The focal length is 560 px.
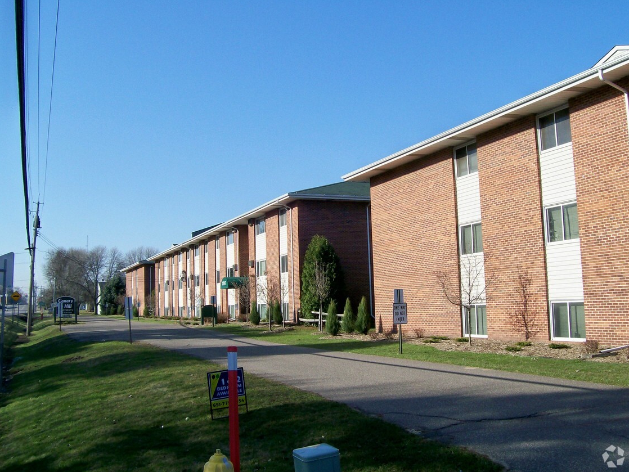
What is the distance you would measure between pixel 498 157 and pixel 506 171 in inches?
24.7

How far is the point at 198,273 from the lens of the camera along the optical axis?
2187 inches

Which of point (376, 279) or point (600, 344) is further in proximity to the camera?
point (376, 279)

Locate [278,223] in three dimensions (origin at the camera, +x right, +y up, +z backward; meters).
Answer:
(-2.27, 0.78, -35.81)

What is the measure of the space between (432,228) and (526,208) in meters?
4.77

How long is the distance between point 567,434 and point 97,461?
6.45m

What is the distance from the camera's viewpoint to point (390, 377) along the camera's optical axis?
12.0 meters

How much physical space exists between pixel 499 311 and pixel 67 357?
53.9 ft

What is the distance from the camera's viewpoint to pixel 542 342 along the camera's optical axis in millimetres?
17130

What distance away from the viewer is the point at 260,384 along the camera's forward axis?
11306 millimetres

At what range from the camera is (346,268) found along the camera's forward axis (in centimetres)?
3285

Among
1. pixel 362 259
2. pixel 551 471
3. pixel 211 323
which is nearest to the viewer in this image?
pixel 551 471

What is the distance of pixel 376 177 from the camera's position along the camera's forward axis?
25.8 meters

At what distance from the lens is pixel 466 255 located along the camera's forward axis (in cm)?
2055

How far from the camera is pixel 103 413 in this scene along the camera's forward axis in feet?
36.2

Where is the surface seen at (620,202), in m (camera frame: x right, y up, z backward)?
(8.09, 0.89, -14.92)

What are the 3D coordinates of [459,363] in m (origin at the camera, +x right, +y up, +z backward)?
(3.59, -3.15, -13.95)

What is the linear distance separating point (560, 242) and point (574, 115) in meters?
3.71

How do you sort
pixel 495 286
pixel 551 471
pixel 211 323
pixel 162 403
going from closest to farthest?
pixel 551 471 → pixel 162 403 → pixel 495 286 → pixel 211 323

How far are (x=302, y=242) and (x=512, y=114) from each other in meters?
17.0

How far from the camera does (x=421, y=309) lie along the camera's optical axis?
2258 cm

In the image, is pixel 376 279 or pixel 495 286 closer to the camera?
pixel 495 286

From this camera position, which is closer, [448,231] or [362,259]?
[448,231]
